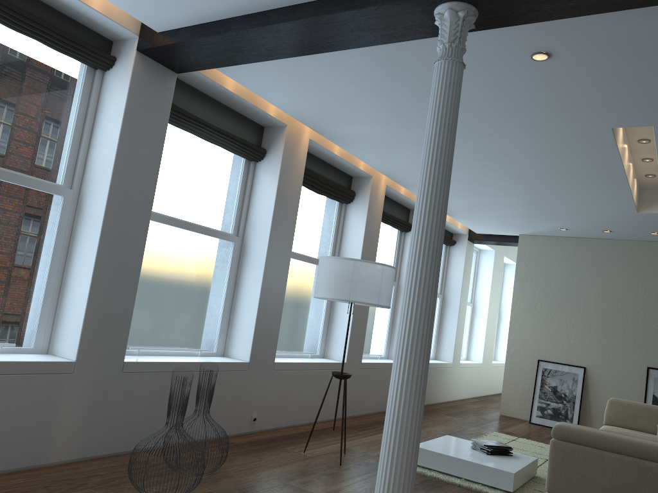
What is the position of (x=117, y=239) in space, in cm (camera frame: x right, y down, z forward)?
(-150, -5, 405)

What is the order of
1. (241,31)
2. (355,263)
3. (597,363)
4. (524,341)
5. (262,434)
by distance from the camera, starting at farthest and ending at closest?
1. (524,341)
2. (597,363)
3. (262,434)
4. (355,263)
5. (241,31)

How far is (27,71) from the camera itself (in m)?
3.80

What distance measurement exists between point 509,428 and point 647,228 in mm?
3345

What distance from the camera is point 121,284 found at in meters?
4.09

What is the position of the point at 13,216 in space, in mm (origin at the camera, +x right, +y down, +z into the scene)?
(-2077, -196, 3747)

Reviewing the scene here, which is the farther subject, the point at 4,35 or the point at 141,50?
the point at 141,50

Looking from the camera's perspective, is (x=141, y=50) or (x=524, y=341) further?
(x=524, y=341)

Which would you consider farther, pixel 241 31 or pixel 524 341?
pixel 524 341

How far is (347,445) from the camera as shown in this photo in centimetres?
552

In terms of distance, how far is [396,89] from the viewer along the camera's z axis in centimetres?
435

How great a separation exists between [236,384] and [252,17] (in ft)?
10.5

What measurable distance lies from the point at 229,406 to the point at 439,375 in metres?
5.27

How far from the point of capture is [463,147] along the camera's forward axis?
5.50m

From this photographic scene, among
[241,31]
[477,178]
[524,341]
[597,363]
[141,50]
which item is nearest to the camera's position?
[241,31]

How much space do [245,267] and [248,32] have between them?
2570mm

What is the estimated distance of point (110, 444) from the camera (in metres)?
4.11

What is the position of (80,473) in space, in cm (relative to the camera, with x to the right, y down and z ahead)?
(-159, 146, 366)

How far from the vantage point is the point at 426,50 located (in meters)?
3.66

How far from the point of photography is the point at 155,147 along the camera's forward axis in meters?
4.28

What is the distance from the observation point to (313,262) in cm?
674

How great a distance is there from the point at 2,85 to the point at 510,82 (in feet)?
11.1

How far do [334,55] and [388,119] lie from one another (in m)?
1.22
